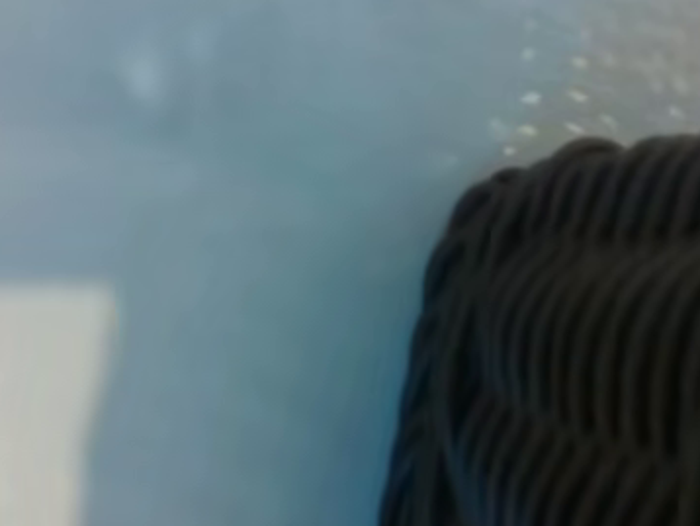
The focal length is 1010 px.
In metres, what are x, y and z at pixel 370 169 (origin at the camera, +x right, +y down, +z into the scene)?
(0.004, -0.017, 0.180)

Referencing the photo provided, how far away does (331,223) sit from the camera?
0.18 metres

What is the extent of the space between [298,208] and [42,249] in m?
0.04

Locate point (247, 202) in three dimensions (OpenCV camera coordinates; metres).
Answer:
(-0.017, -0.010, 0.169)

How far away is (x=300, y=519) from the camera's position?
184 millimetres

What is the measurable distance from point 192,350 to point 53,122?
1.69 inches

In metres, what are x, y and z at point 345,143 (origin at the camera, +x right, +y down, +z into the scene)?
(-0.001, -0.021, 0.177)

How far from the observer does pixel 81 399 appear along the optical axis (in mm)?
160

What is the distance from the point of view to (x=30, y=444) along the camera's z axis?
0.517ft

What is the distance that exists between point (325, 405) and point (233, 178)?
4.5 cm

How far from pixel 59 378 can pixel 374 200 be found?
0.06 m

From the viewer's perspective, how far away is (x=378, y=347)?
18.7 centimetres

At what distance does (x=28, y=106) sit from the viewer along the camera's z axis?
15.0 cm

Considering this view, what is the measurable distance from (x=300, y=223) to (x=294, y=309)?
0.01 meters

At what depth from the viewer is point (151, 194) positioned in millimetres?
161

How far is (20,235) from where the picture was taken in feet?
0.50

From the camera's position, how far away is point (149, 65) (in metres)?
0.16
